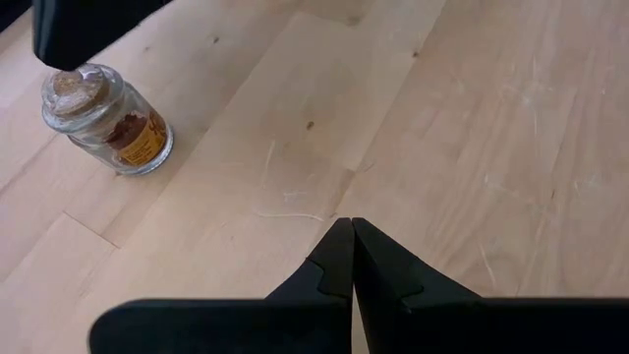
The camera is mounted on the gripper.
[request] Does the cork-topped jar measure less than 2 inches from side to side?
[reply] yes
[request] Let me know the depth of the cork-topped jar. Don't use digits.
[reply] six inches
